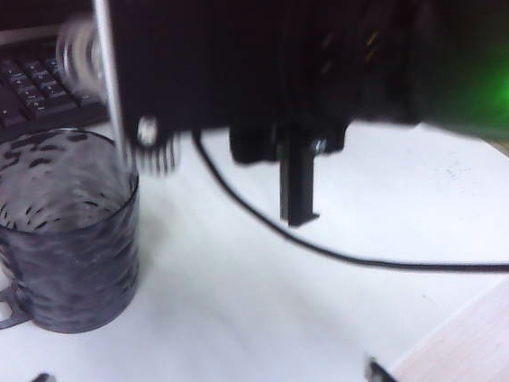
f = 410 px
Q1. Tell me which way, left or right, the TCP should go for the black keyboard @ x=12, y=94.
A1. left

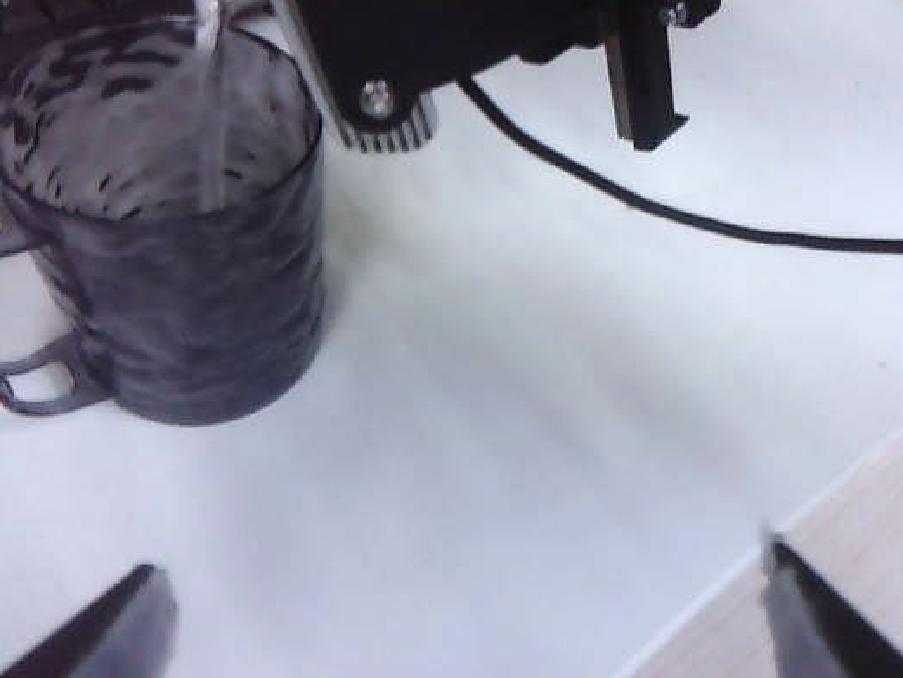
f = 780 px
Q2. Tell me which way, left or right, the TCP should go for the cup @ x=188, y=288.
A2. left

